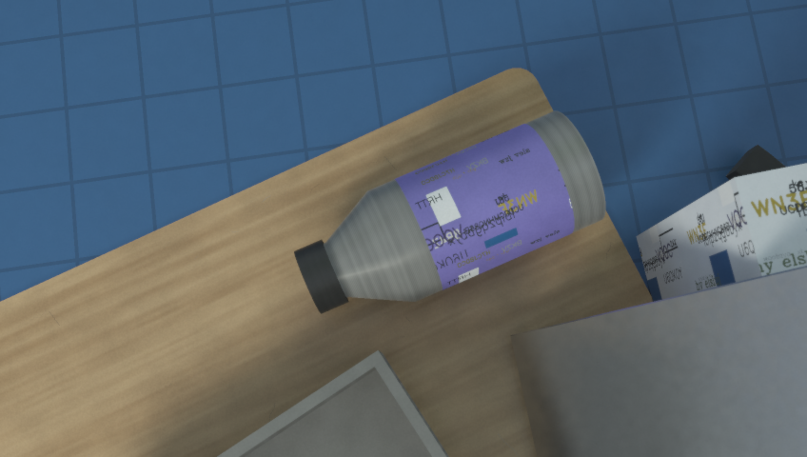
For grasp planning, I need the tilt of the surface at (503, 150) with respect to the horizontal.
34°

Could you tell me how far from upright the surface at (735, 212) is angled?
0°

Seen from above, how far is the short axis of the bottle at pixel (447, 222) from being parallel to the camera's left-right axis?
69°

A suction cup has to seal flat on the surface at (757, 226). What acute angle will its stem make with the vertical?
0°

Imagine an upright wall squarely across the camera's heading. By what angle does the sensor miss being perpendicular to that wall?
10°

